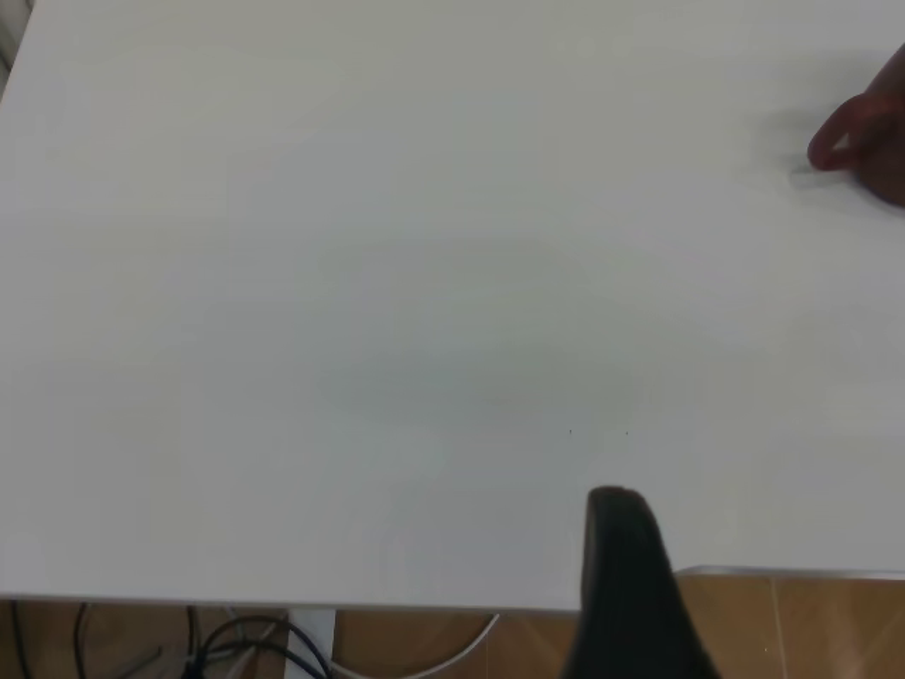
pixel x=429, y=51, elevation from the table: 0.00 m.
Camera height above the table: 0.48 m.
